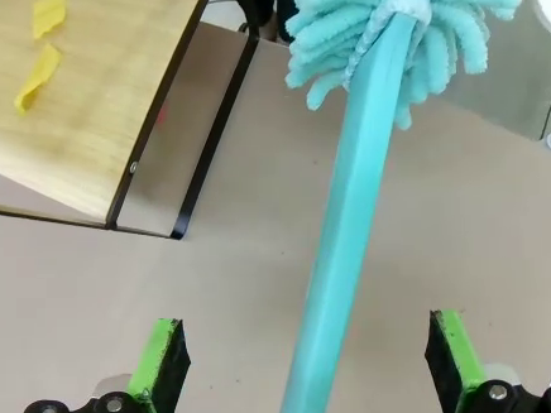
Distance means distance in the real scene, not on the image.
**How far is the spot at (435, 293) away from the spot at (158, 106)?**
Looks like 0.286 m.

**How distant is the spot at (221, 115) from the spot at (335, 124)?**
It's about 0.105 m.

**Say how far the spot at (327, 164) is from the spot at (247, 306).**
approx 0.145 m

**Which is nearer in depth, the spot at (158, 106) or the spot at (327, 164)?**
The spot at (158, 106) is in front.

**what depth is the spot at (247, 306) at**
Approximately 0.399 m.

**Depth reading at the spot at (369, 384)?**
Somewhere near 0.388 m.

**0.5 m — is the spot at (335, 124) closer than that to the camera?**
yes

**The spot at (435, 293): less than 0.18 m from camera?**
no

